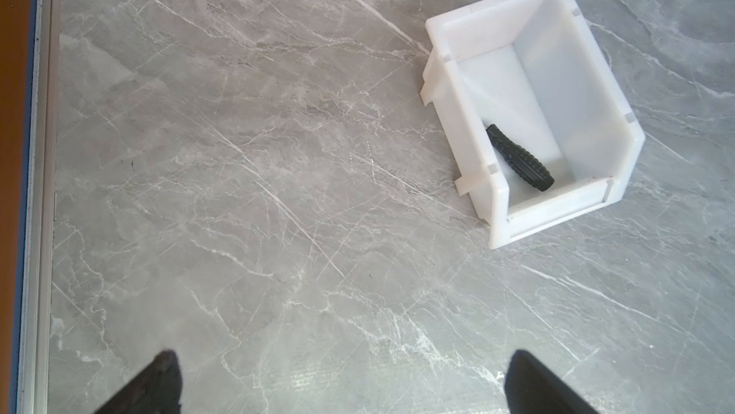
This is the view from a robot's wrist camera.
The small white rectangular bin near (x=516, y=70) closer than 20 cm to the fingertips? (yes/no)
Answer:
No.
